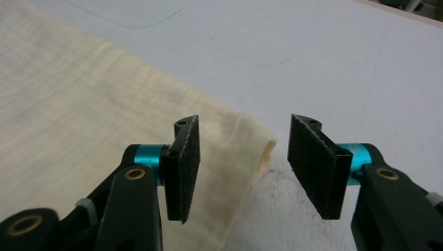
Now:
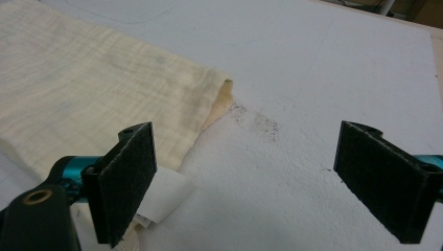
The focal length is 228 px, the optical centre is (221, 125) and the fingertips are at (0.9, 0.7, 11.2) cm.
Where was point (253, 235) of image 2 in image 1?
out of view
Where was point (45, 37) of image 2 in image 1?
[24, 50]
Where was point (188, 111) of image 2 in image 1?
[216, 186]
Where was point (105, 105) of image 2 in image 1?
[97, 167]
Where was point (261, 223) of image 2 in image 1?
out of view
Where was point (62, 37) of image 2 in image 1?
[45, 51]
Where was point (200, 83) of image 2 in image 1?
[231, 141]
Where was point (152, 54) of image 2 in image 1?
[164, 89]
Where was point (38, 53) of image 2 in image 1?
[12, 76]
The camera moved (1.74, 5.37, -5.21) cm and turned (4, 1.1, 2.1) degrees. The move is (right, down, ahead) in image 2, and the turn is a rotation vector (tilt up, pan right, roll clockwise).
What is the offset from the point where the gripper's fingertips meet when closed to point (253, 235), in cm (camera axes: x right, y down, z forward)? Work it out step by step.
Same point in image 1: out of view, so can't triangulate
Depth by eye ≈ 12.5 cm
Right of the camera = (x - centre x) * depth / focal length = (253 - 221) * 12.5 / 228 = 1.8 cm
Down from the camera = (y - centre y) * depth / focal length = (235 - 125) * 12.5 / 228 = 6.0 cm
Offset = (right, down, depth) - fingertips = (1.8, 6.0, 12.5) - (0.9, 0.7, 11.2) = (0.9, 5.3, 1.3) cm
Would the fingertips close on that exact spot? no
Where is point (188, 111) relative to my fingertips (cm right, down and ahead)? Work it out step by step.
Same point in image 1: (216, 186)
Lens distortion: small
Without the rotation = (216, 186) rotated by (-4, -1.1, -2.1) degrees = (214, 204)
Disparity in y = 204 - 111 = 93 px
Pixels from centre = 204 - 125 = 79 px
Depth = (focal length * move down - pixels from centre * move ahead) / disparity = (228 * 5.37 - 79 * (-5.21)) / 93 = (1224.36 - (-411.59)) / 93 = 1635.95 / 93 = 17.6 cm
Right of the camera = (x - centre x) * depth / focal length = (188 - 221) * 17.6 / 228 = -2.5 cm
Down from the camera = (y - centre y) * depth / focal length = (111 - 125) * 17.6 / 228 = -1.1 cm
Offset = (right, down, depth) - fingertips = (-2.5, -1.1, 17.6) - (0.9, 0.7, 11.2) = (-3.4, -1.8, 6.4) cm
Would the fingertips close on that exact spot? no
